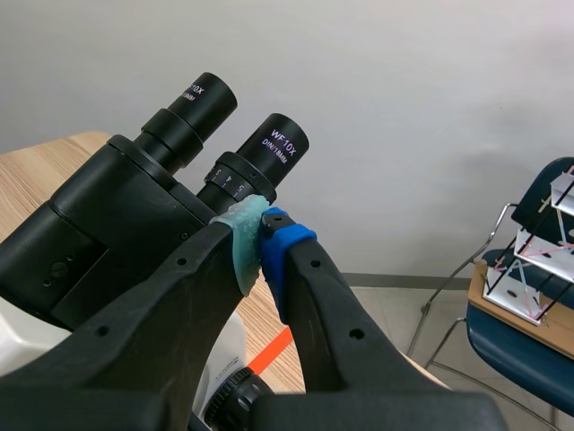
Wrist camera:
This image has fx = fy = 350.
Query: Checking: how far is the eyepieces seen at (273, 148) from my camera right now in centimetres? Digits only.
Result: 18.4
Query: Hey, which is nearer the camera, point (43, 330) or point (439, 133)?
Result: point (43, 330)
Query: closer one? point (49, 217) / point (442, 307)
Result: point (49, 217)
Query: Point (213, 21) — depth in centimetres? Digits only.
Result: 85.8
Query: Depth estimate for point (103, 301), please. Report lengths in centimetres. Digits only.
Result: 14.5
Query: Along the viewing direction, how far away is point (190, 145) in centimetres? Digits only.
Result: 19.0
